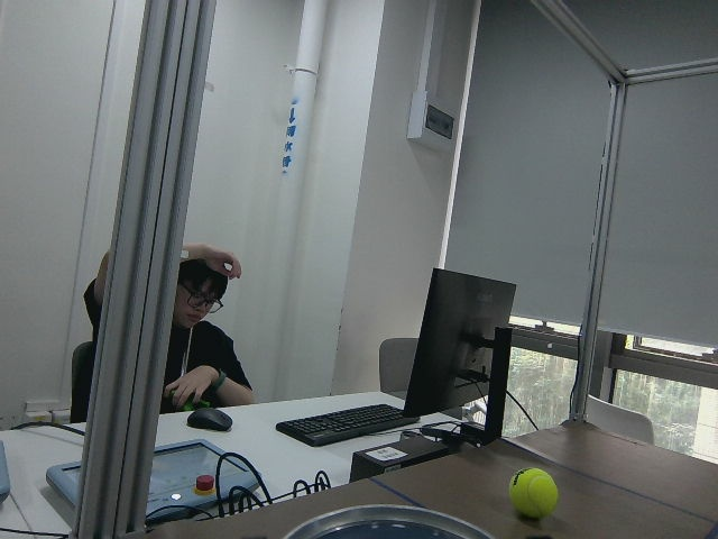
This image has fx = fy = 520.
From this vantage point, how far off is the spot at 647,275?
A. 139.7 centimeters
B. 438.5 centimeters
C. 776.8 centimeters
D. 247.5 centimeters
D
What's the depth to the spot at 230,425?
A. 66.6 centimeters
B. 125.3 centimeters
B
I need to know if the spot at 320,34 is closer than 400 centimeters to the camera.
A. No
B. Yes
B
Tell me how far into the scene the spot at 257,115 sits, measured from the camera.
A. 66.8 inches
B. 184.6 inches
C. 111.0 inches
C
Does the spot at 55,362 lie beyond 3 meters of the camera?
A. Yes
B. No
B
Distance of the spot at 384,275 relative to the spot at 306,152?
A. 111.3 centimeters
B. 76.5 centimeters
B
